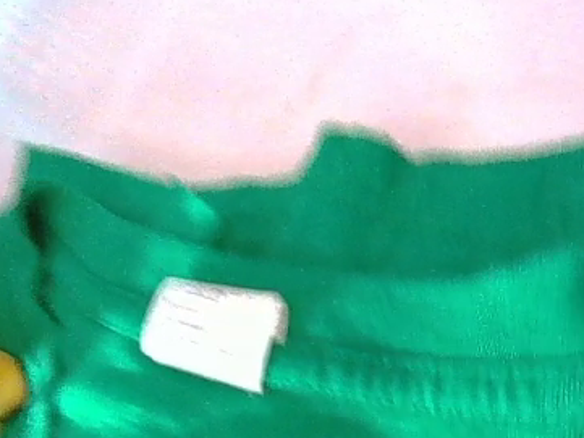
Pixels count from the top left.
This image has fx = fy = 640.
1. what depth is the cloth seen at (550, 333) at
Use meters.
The estimated depth of the cloth seen at (550, 333) from the camera is 0.115 m.
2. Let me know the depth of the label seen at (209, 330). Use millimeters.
From the viewpoint of this photo, the label seen at (209, 330) is 143 mm away.
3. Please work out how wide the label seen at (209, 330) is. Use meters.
From the image, the width of the label seen at (209, 330) is estimated at 0.021 m.
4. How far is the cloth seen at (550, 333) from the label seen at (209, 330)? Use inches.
Going straight from the cloth seen at (550, 333) to the label seen at (209, 330) covers 2.9 in.
